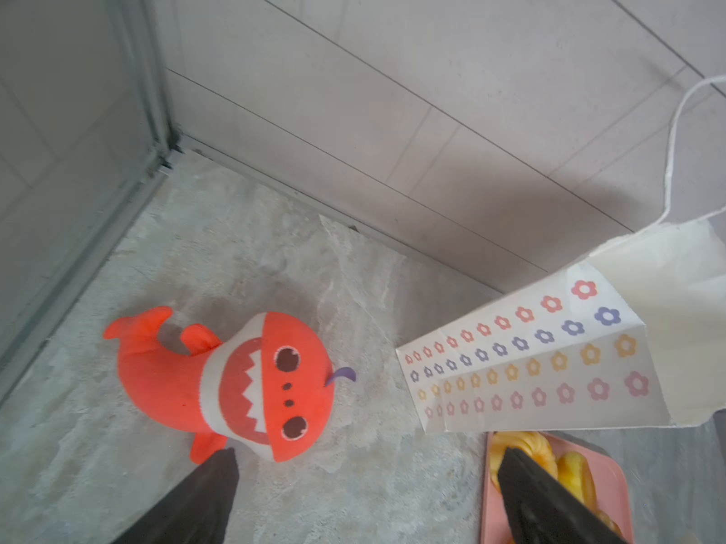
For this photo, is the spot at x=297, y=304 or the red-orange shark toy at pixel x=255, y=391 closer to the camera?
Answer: The red-orange shark toy at pixel x=255, y=391.
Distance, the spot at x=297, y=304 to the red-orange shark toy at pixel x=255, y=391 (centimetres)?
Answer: 14.7 cm or so.
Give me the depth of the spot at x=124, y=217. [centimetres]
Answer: Around 36.7 cm.
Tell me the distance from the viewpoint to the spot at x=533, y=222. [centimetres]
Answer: Approximately 43.3 cm.
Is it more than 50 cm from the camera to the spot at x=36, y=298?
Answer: No.
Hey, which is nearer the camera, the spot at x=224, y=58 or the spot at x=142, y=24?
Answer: The spot at x=142, y=24 is closest.
